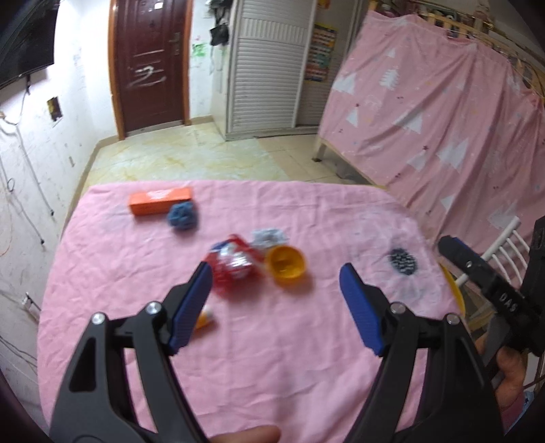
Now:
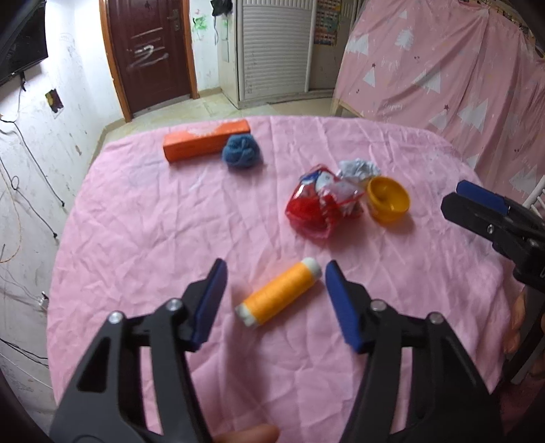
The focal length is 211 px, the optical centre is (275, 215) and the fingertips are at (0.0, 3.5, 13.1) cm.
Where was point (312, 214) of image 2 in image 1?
[214, 275]
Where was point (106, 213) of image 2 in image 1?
[87, 249]
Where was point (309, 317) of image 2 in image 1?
[201, 346]
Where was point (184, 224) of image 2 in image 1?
[137, 268]
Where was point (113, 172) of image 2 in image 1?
[94, 216]
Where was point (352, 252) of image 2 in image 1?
[246, 305]
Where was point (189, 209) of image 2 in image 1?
[141, 257]
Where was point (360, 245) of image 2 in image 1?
[254, 300]
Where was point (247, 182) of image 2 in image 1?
[183, 241]
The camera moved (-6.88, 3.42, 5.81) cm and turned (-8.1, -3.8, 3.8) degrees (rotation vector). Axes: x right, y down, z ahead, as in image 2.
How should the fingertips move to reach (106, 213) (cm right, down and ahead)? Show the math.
Same point in image 1: (87, 249)
Lens distortion: too large to triangulate
Depth by eye ≈ 15.6 cm
Right of the camera ≈ -16.6 cm
Down from the camera ≈ -0.2 cm
Offset = (right, down, depth) - fingertips = (-16.6, -0.2, 15.6) - (0.0, 3.5, 13.1) = (-16.6, -3.7, 2.5) cm
Would the fingertips close on that exact spot? no
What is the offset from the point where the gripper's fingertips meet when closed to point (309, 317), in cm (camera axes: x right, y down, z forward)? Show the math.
Same point in image 1: (201, 346)
Lens distortion: too large to triangulate
Depth by eye ≈ 11.9 cm
Right of the camera ≈ 2.1 cm
Down from the camera ≈ 6.4 cm
Offset = (right, down, depth) - fingertips = (2.1, 6.4, 11.9) - (0.0, 3.5, 13.1) = (2.1, 2.9, -1.2) cm
Would the fingertips close on that exact spot? no
